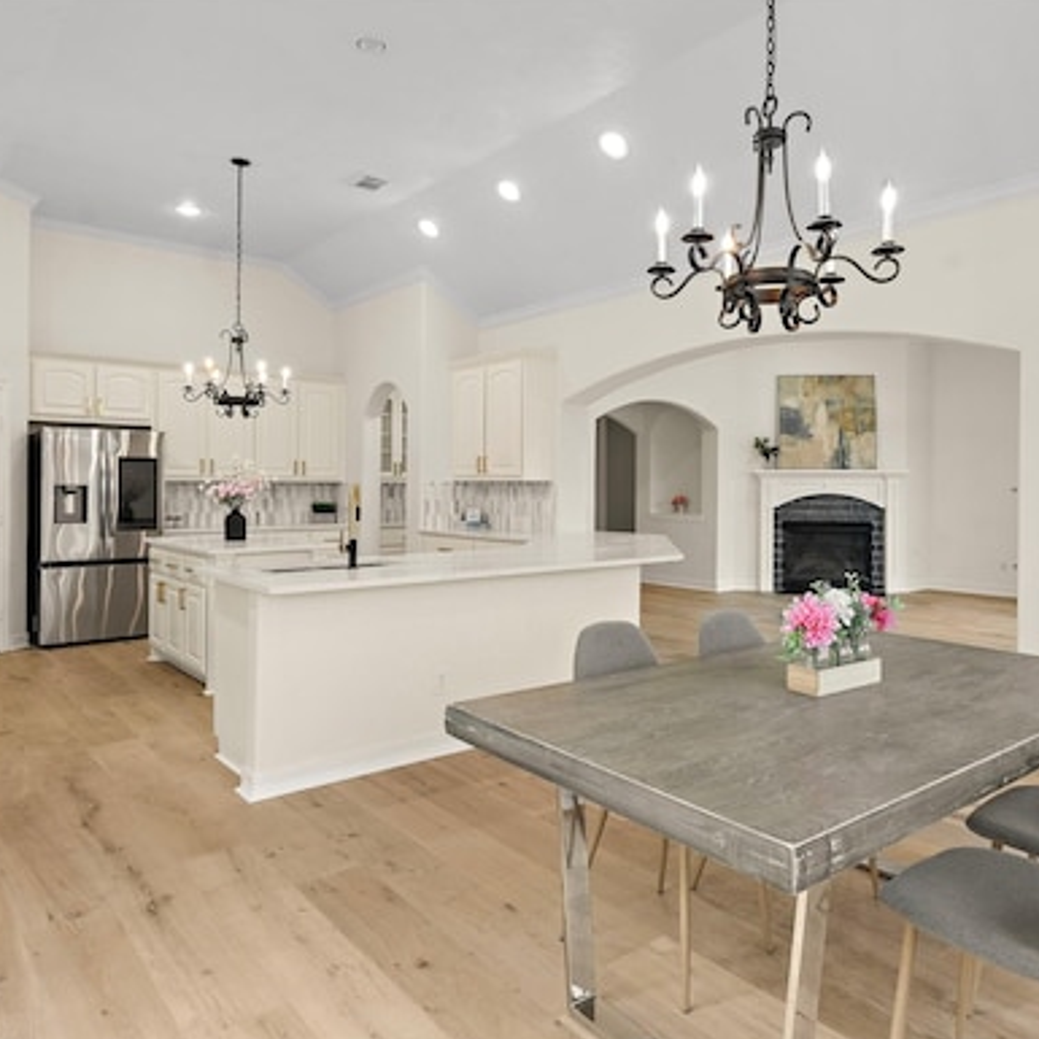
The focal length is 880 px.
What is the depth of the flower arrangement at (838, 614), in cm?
225.0
